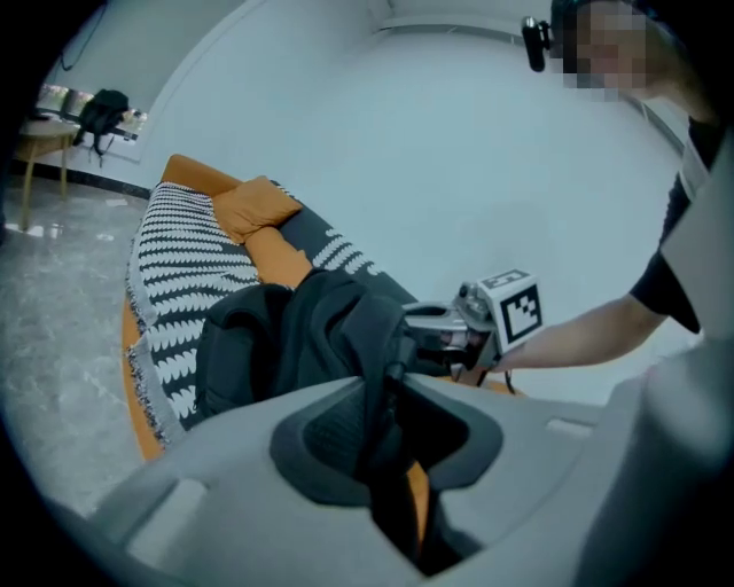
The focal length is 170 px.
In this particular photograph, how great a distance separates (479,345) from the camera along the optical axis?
16.6 centimetres

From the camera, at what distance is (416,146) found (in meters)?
0.630

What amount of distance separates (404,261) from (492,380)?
0.507 m

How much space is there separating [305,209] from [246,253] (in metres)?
0.363

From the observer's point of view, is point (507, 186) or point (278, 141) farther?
point (278, 141)

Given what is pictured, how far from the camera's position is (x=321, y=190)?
2.649 ft

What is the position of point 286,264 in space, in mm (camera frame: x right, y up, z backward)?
(-315, 101, -583)

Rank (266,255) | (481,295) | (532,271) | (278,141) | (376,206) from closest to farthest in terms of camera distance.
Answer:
(481,295) → (532,271) → (266,255) → (376,206) → (278,141)

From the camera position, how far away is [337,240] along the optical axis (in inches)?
27.12

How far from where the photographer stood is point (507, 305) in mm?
146

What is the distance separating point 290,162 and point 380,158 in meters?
0.665

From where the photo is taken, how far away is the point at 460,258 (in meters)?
0.565

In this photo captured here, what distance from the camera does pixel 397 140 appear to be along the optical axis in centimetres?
66.3

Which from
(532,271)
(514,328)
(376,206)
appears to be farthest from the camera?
(376,206)

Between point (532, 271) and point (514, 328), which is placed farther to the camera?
point (532, 271)

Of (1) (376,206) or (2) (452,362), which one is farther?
(1) (376,206)

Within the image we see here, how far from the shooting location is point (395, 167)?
26.21 inches

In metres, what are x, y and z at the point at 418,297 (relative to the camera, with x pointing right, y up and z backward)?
(0.160, -0.020, -0.611)

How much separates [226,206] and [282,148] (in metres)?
0.734

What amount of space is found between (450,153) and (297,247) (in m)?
0.765

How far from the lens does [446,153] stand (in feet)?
1.911

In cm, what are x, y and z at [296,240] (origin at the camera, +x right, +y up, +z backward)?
(-33.8, 22.9, -70.8)

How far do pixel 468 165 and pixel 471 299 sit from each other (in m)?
0.682
